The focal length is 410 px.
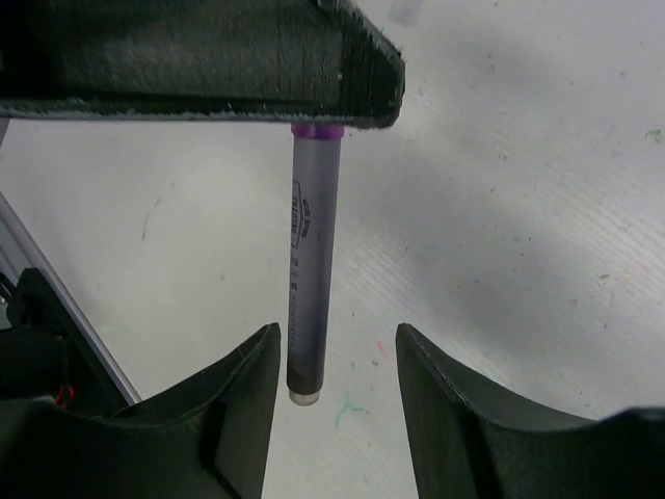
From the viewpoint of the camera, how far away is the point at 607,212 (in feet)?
0.644

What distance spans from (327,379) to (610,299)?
6.65 inches

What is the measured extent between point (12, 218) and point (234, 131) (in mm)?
325

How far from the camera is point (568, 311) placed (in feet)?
0.672

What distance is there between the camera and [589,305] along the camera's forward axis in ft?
0.657

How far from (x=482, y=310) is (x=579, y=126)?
0.105 metres

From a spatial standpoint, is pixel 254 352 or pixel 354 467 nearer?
pixel 254 352

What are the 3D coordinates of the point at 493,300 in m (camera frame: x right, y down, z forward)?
(0.083, 0.024, 0.222)

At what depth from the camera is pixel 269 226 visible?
29.0 cm

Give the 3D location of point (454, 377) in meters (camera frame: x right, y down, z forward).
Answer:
(0.025, 0.027, 0.090)

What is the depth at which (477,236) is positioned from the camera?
0.737 ft

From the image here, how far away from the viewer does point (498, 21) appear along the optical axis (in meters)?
0.217

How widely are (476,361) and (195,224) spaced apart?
0.229 meters

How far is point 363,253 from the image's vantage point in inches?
10.10

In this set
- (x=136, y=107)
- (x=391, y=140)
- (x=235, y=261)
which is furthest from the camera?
(x=235, y=261)

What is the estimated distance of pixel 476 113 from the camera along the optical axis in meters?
0.224

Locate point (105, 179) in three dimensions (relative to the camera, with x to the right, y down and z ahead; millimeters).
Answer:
(-219, -71, 376)

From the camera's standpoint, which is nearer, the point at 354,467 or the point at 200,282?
the point at 354,467

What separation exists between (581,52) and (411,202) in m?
0.112

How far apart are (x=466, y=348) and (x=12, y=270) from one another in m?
0.490

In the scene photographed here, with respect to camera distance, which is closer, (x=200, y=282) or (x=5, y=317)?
(x=200, y=282)

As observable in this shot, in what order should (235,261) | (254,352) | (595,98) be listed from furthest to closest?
(235,261)
(595,98)
(254,352)

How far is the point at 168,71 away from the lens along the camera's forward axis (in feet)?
0.248
